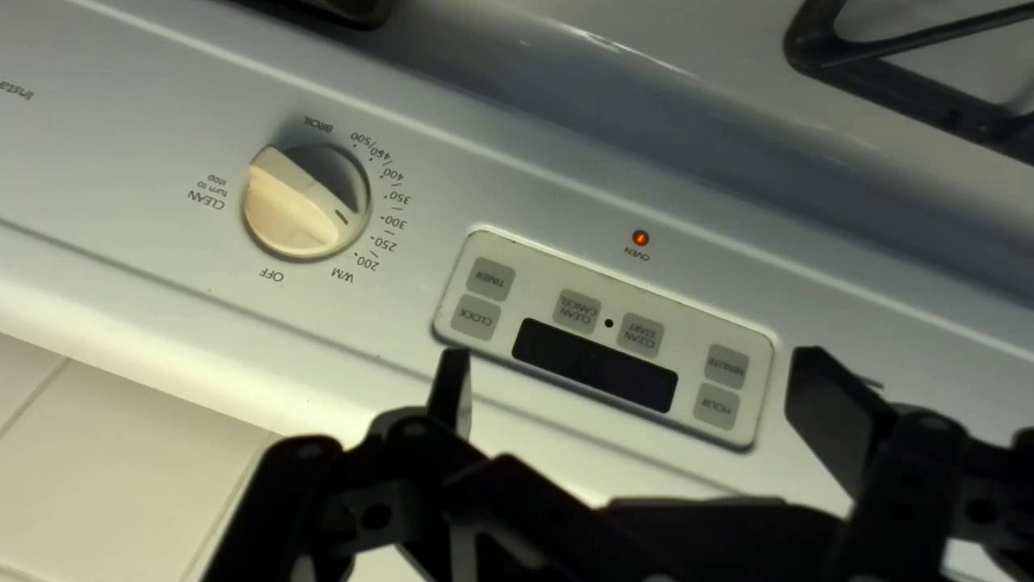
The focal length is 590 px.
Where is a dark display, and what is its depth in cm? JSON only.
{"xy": [595, 364], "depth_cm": 25.4}
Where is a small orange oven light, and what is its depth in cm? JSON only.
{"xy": [640, 238], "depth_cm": 26.9}
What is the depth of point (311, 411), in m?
0.24
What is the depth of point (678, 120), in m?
0.38
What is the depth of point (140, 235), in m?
0.24
